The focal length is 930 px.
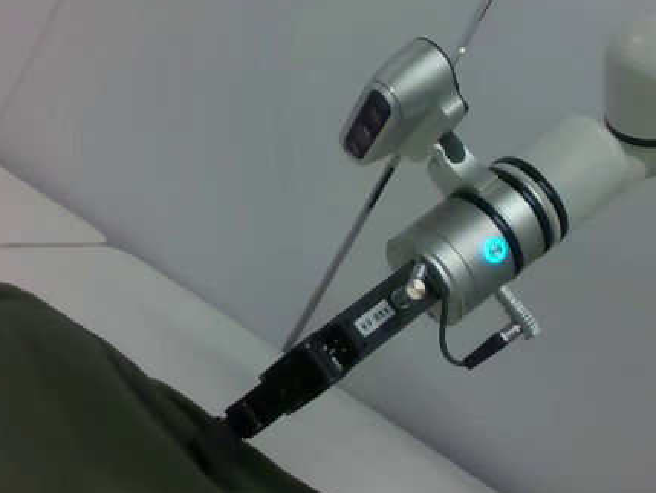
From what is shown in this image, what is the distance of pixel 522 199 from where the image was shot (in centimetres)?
53.5

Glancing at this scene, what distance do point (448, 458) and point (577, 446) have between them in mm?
111

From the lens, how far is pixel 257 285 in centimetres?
89.1

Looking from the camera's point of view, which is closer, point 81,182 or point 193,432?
point 193,432

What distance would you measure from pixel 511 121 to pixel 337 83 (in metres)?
0.165

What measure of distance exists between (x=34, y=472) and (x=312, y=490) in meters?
0.167

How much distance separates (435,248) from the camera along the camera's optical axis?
516 mm

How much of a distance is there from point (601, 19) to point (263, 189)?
34.0 cm

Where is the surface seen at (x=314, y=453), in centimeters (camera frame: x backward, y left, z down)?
(-67.3, 1.0, 14.8)

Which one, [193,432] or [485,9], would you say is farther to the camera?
[485,9]

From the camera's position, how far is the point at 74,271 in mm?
769

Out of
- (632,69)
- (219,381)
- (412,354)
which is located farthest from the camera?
(412,354)

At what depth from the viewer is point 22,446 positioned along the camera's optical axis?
1.466 feet

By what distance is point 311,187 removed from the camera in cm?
87.5

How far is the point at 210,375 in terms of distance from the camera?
0.710 m

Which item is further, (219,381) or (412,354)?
(412,354)

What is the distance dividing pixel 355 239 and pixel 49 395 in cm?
42.1

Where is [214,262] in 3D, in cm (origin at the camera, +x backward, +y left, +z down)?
(-90.2, 11.0, 1.6)

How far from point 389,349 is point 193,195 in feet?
0.793

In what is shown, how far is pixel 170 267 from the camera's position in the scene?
0.912 metres

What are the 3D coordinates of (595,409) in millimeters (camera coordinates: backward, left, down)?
(-808, -228, 139)

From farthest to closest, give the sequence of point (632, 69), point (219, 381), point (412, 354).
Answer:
point (412, 354) > point (219, 381) > point (632, 69)

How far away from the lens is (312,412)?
2.482 ft
